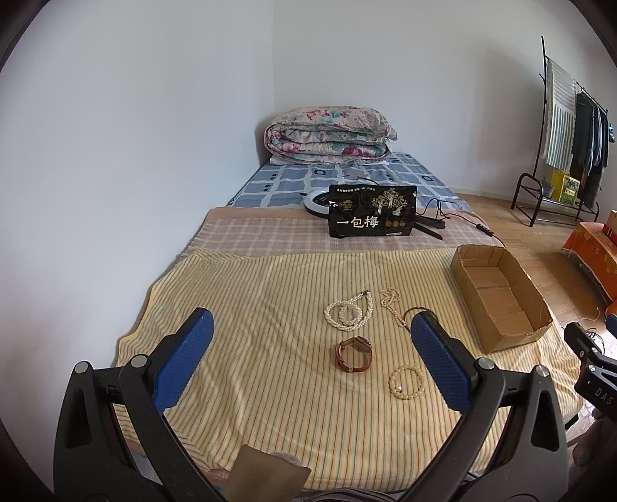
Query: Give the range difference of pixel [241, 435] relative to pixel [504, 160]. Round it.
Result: -51 inches
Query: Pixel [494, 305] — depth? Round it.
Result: 15 inches
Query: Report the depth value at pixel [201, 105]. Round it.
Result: 24 inches
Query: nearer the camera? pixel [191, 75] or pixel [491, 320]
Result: pixel [491, 320]
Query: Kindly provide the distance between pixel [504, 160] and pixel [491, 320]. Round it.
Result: 84 inches
